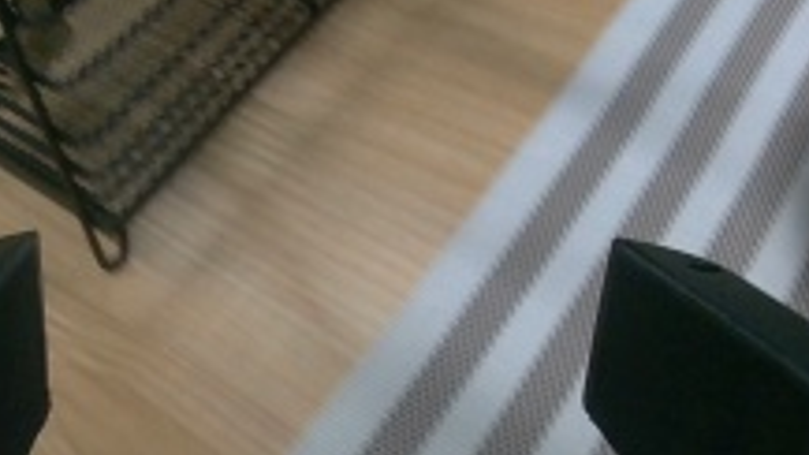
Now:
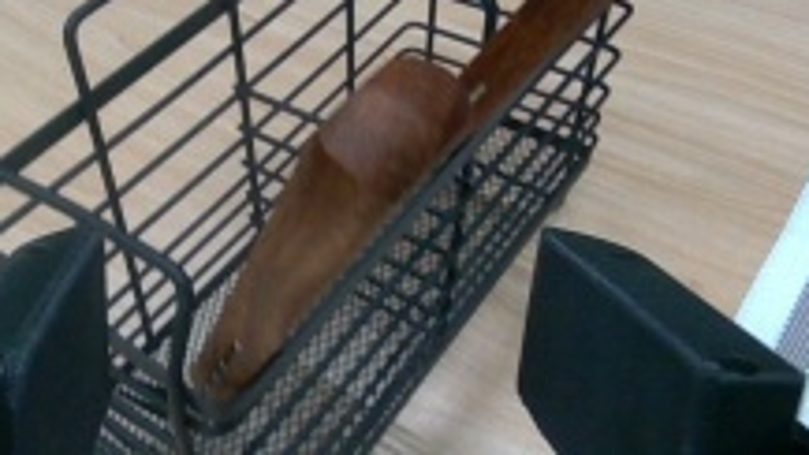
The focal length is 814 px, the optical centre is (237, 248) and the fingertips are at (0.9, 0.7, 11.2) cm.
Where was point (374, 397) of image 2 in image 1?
[224, 69]
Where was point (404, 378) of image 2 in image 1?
[259, 53]
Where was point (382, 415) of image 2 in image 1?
[233, 86]
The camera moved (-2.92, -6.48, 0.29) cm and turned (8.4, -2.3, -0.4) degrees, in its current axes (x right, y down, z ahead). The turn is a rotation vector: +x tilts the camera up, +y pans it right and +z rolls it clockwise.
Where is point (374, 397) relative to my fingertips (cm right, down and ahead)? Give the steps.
In image 1: (224, 69)
Lens distortion: small
Without the rotation = (224, 69) rotated by (-8.4, 2.3, 0.4) degrees = (257, 191)
Disparity in y = 191 − 397 = -206 px
Pixels from centre = 191 − 248 = -57 px
Depth = (focal length × move down − pixels from centre × move ahead) ÷ disparity = (814 × (-6.48) − (-57) × 0.29) ÷ (-206) = (-5274.72 − (-16.53)) ÷ (-206) = -5258.19 ÷ (-206) = 25.5 cm
Right of the camera = (x − centre x) × depth ÷ focal length = (374 − 237) × 25.5 ÷ 814 = 4.3 cm
Down from the camera = (y − centre y) × depth ÷ focal length = (397 − 248) × 25.5 ÷ 814 = 4.7 cm
From the fingertips = (right, down, depth) − fingertips = (4.3, 4.7, 25.5) − (0.9, 0.7, 11.2) = (3.4, 4.0, 14.3) cm
Between the fingers? no
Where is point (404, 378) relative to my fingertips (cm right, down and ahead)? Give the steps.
In image 1: (259, 53)
Lens distortion: small
Without the rotation = (259, 53) rotated by (-8.4, 2.3, 0.4) degrees = (292, 176)
Disparity in y = 176 − 378 = -202 px
Pixels from centre = 176 − 248 = -72 px
Depth = (focal length × move down − pixels from centre × move ahead) ÷ disparity = (814 × (-6.48) − (-72) × 0.29) ÷ (-202) = (-5274.72 − (-20.88)) ÷ (-202) = -5253.84 ÷ (-202) = 26.0 cm
Right of the camera = (x − centre x) × depth ÷ focal length = (404 − 237) × 26.0 ÷ 814 = 5.3 cm
Down from the camera = (y − centre y) × depth ÷ focal length = (378 − 248) × 26.0 ÷ 814 = 4.2 cm
From the fingertips = (right, down, depth) − fingertips = (5.3, 4.2, 26.0) − (0.9, 0.7, 11.2) = (4.4, 3.5, 14.8) cm
Between the fingers? no
